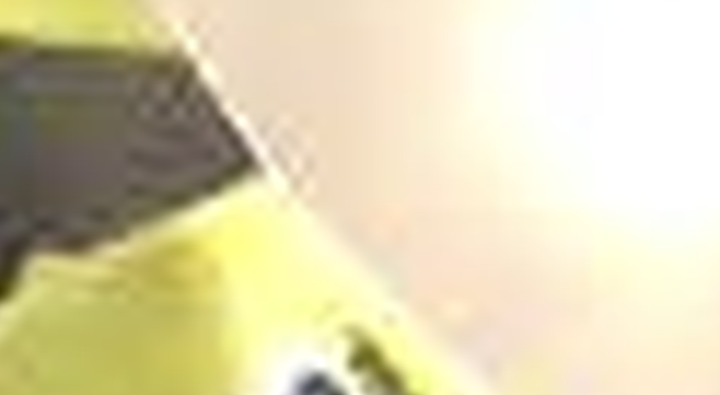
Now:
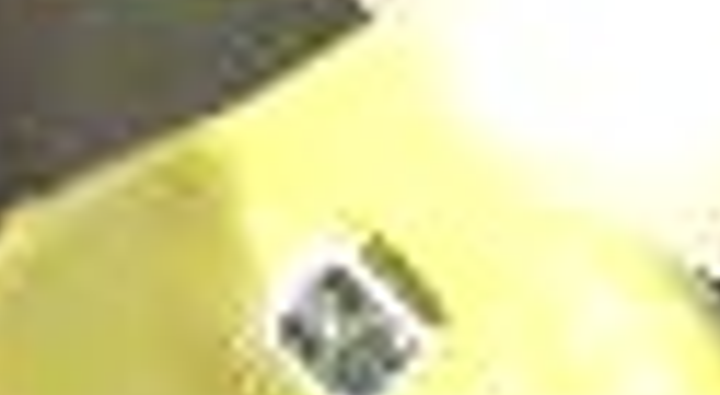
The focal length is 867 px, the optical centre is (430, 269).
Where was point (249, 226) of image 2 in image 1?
[234, 323]
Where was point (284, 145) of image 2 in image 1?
[270, 239]
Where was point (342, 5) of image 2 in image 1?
hidden
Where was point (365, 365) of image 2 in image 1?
out of view
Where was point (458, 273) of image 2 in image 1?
[447, 387]
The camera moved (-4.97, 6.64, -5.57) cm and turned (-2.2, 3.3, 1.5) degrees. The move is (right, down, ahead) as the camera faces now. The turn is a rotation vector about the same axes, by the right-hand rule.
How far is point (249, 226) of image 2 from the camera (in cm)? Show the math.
Match in image 1: (234, 323)
Lens distortion: small
With the camera's turn undone = (234, 323) rotated by (2.2, -3.3, -1.5) degrees = (182, 296)
Disparity in y = 296 - 226 = 70 px
Pixels from centre = 296 - 269 = 27 px
Depth = (focal length * move down - pixels from centre * move ahead) / disparity = (867 * 6.64 - 27 * (-5.57)) / 70 = (5756.88 - (-150.39)) / 70 = 5907.27 / 70 = 84.4 cm
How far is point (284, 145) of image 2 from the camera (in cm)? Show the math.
Match in image 1: (270, 239)
Lens distortion: small
With the camera's turn undone = (270, 239) rotated by (2.2, -3.3, -1.5) degrees = (216, 210)
Disparity in x = 216 - 284 = -68 px
Pixels from centre = 216 - 430 = -214 px
Depth = (focal length * move right - pixels from centre * move ahead) / disparity = (867 * (-4.97) - (-214) * (-5.57)) / (-68) = (-4308.99 - 1191.98) / (-68) = -5500.97 / (-68) = 80.9 cm
